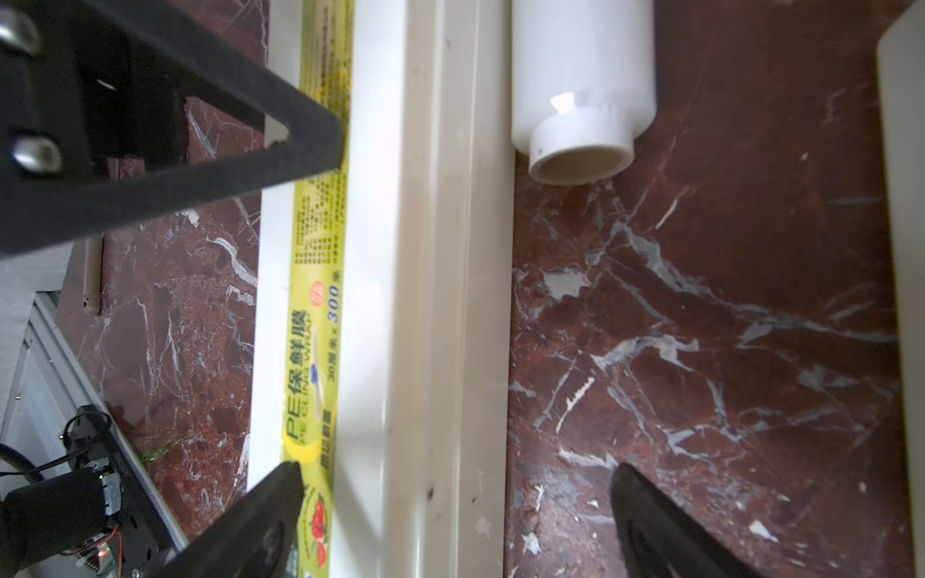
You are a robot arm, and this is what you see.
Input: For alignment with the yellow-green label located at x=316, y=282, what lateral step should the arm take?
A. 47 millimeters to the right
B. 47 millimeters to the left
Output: B. 47 millimeters to the left
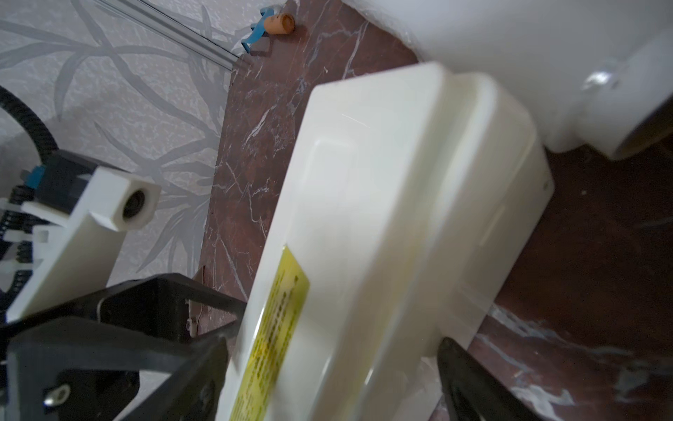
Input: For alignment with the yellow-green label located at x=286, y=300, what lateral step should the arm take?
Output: 18 millimeters to the left
